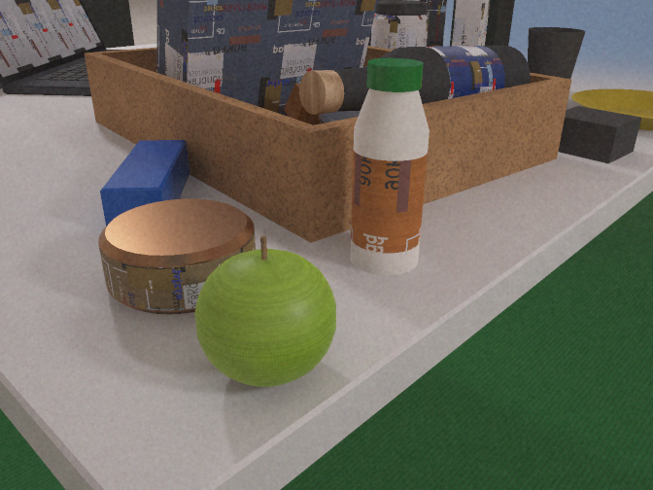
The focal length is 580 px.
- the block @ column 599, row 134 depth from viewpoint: 54.3 centimetres.
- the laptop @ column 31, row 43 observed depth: 87.6 centimetres.
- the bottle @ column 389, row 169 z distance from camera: 31.9 centimetres.
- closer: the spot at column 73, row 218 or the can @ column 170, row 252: The can @ column 170, row 252.
